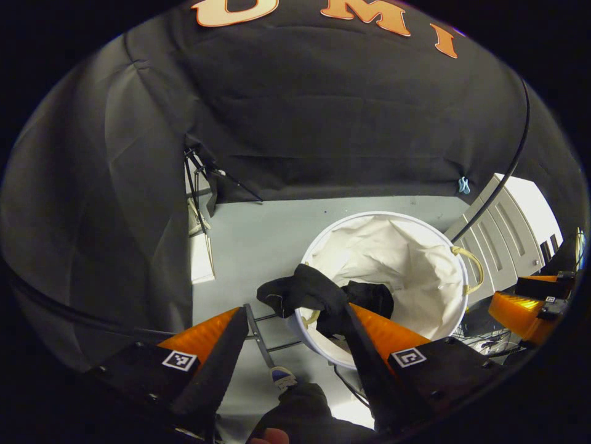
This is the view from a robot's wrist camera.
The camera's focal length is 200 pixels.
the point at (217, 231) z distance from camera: 93.8 cm
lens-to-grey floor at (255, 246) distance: 87.5 cm
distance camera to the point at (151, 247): 59.2 cm
